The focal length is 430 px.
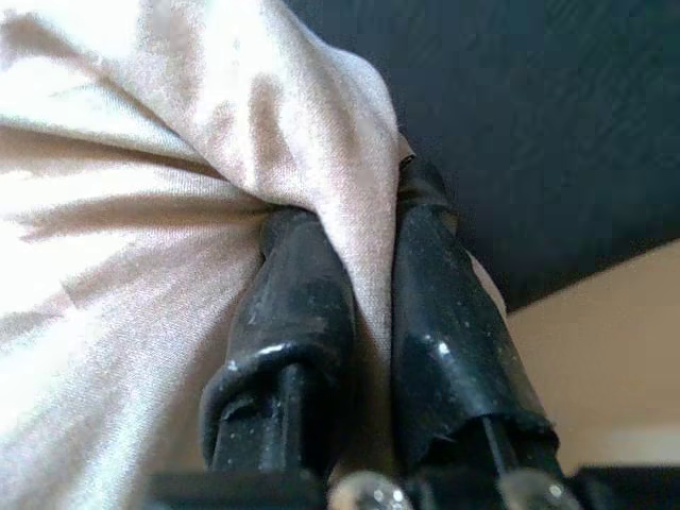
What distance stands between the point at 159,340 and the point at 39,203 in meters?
0.038

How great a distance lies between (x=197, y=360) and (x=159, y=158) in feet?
0.130

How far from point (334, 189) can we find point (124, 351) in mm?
49

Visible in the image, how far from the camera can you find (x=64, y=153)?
88 millimetres

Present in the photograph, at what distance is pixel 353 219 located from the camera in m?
0.063

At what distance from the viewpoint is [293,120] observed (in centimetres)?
7.0

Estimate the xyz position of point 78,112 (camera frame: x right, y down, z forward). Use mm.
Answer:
(-52, -27, 85)

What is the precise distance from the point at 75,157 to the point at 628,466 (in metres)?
0.110

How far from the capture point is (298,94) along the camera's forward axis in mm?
70

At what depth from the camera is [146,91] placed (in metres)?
0.079

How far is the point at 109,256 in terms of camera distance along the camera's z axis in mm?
84

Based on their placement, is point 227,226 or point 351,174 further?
point 227,226

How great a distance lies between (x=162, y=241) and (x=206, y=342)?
0.023m

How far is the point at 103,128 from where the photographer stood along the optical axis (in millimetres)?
84

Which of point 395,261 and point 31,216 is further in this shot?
point 31,216

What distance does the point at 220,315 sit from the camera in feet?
0.269

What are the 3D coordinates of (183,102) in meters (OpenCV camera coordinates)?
(-0.029, -0.027, 0.078)

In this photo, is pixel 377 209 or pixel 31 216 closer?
pixel 377 209

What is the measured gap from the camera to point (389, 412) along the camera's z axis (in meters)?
0.059

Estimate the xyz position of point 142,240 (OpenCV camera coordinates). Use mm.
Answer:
(-39, -2, 85)
